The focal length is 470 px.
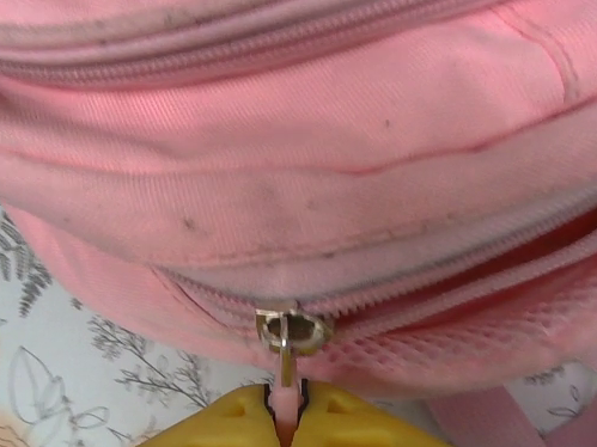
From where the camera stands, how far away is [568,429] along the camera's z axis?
0.157 m

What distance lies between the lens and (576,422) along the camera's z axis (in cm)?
15.9

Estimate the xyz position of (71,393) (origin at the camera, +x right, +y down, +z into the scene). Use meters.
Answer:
(-0.076, 0.057, 0.151)

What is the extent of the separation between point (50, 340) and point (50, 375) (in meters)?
0.012

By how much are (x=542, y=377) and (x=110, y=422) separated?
5.81 inches

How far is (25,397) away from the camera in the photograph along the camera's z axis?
14.9 cm

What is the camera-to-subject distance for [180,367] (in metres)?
0.157

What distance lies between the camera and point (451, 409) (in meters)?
0.151

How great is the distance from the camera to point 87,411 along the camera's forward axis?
149 mm

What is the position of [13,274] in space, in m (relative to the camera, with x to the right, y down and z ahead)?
(-0.105, 0.019, 0.166)

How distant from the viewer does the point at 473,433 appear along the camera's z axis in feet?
0.498

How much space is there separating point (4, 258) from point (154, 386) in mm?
76

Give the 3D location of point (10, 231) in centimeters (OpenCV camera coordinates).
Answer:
(-11.0, 0.3, 17.2)

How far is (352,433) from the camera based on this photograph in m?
0.071

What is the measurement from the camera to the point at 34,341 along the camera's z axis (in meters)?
0.157
